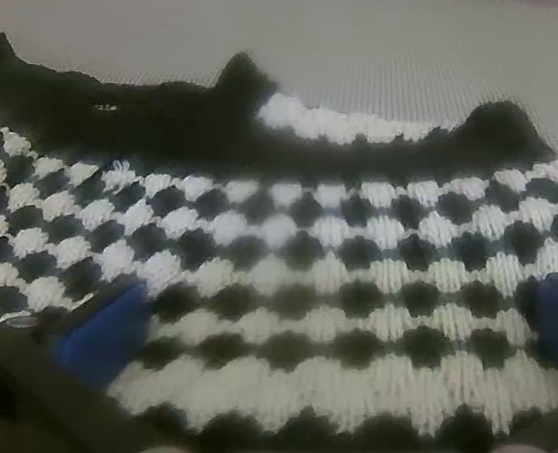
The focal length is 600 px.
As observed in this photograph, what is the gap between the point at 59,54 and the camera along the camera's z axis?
1.103ft

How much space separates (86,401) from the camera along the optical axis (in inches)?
2.94

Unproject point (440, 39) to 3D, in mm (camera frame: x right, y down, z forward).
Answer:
(100, -117, 355)

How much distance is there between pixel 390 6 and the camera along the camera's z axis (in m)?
0.409

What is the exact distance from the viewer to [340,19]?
0.384m

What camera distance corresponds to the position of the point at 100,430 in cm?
6.8

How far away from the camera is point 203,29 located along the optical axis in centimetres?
36.2

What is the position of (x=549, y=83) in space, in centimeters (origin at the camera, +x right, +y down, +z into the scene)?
(15.0, -7.8, 30.5)

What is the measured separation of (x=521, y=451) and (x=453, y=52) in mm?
316

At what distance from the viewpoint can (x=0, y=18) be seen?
0.405m

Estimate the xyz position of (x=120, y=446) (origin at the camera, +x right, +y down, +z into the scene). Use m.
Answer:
(-0.019, 0.026, 0.065)

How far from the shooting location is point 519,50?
0.344m

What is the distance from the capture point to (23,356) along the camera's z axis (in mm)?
84
